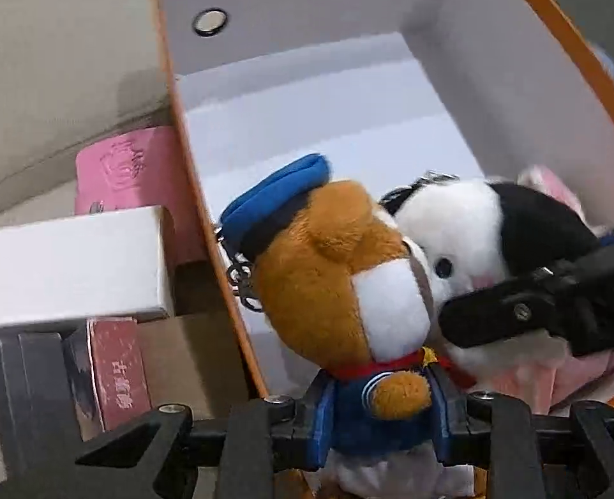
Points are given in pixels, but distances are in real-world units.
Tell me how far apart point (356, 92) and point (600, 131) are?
6.40 inches

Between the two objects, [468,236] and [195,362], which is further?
[195,362]

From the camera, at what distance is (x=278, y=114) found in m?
0.302

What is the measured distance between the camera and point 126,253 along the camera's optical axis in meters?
0.215

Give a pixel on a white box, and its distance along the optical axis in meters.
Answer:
(50,269), 0.213 meters

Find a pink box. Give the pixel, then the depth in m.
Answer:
(139, 176), 0.268 m

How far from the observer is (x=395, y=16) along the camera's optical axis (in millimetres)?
314

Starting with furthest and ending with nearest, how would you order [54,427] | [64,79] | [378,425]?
[64,79] > [54,427] > [378,425]

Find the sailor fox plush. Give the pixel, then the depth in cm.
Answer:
[346,285], 12.6 cm

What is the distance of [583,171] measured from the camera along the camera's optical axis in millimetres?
225

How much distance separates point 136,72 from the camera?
1.037 ft

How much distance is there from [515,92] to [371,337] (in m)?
0.215

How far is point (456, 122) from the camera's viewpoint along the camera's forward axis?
0.301 metres

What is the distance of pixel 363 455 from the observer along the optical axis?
127 millimetres

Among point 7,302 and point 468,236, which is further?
point 7,302

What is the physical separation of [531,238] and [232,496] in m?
0.110

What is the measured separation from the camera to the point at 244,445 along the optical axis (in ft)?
0.266

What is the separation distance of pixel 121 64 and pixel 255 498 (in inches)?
13.20

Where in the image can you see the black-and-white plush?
(484,221)

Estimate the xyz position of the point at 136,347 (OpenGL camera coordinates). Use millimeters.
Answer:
(-72, -39, -187)

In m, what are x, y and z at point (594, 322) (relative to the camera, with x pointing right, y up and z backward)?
(0.060, -0.015, -0.086)

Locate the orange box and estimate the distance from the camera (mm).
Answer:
[567, 29], 206 mm
